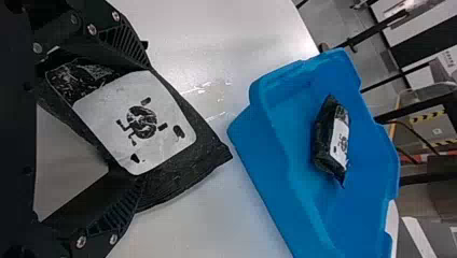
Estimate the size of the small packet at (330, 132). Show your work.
Physical size ≈ 13.3 cm
Endpoints: (329, 173), (332, 95)
Size in pixels = √((332 − 329)² + (173 − 95)²) = 78 px
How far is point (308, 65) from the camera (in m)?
0.289
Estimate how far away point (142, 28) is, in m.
0.224
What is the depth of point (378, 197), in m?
0.339
